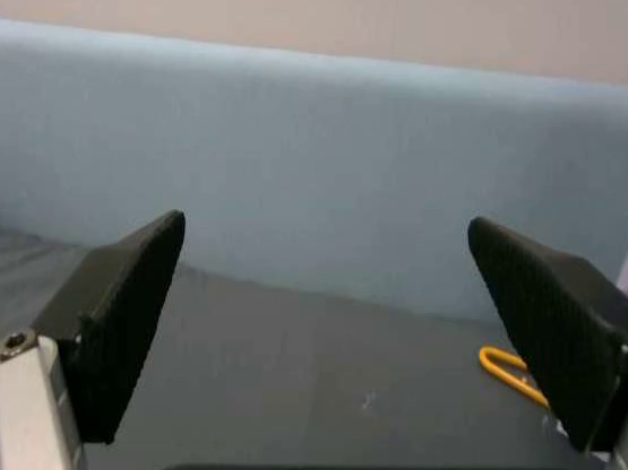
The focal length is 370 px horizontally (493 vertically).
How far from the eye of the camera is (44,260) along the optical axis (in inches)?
28.32

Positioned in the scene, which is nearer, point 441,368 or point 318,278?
point 441,368

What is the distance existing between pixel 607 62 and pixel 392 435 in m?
0.637

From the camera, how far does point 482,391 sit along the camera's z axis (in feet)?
1.731

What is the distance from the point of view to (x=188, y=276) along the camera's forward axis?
2.415 feet

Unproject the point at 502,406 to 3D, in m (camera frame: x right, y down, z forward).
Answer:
(0.253, 0.173, 0.507)

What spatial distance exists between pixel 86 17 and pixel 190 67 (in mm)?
289

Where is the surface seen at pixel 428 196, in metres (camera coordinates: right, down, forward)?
(0.216, -0.056, 0.711)

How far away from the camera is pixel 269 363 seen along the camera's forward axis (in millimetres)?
539

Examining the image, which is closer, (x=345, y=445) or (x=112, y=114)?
(x=345, y=445)

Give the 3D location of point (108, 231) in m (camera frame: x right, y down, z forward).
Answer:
(-0.476, -0.007, 0.822)

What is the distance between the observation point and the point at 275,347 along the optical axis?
568 millimetres

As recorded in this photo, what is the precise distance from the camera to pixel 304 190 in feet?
2.394

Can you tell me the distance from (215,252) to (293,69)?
0.337m

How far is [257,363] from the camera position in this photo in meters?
0.537

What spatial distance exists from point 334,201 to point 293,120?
5.64 inches

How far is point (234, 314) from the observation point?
63.3 centimetres

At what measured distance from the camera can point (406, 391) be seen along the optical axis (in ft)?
1.705

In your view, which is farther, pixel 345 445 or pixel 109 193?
pixel 109 193

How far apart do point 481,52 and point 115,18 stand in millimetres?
756

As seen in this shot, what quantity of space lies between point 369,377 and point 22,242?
30.56 inches
